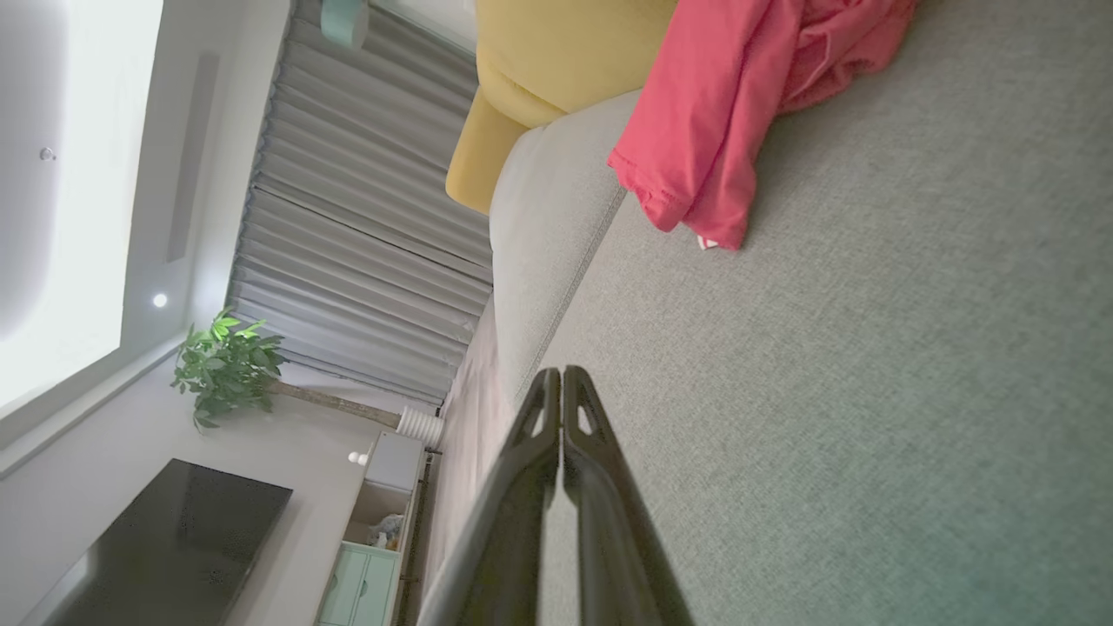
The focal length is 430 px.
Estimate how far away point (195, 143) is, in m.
2.871
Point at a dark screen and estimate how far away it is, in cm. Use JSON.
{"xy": [164, 539], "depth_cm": 208.5}
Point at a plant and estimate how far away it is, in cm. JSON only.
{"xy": [226, 364], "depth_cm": 282.6}
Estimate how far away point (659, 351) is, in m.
0.240
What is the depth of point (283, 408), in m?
3.370
